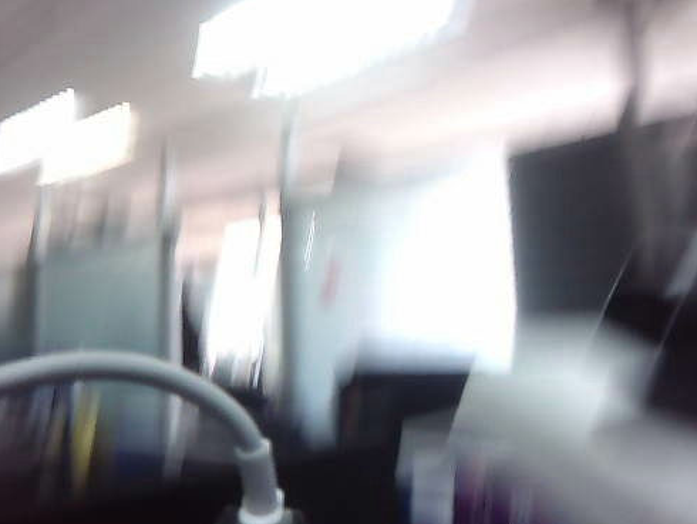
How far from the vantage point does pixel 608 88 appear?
172.3cm

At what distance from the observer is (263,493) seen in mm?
99

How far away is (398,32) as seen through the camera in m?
1.775

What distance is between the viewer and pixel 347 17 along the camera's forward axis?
5.809 ft

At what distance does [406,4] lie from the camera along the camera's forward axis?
1.722 meters

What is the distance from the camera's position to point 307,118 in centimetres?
210.7

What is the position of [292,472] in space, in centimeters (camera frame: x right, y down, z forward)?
(-4.4, 16.6, 51.0)

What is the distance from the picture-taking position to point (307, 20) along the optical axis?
180.2 cm

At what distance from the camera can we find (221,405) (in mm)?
99

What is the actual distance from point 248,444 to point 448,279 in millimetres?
1696

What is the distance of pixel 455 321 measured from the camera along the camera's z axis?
1.727 m

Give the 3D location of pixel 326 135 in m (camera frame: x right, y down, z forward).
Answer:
(-0.071, -0.405, 2.070)

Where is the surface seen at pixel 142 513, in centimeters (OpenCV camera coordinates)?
(-12.6, 15.4, 39.3)
